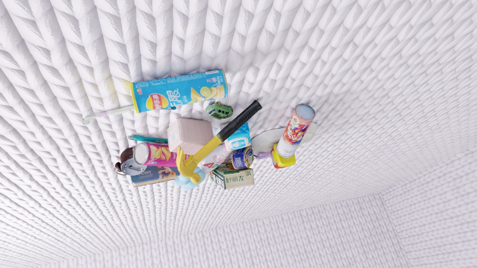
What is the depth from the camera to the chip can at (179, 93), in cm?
78.2
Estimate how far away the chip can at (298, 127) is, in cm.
114.9
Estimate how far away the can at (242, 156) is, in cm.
125.0
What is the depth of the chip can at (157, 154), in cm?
109.5
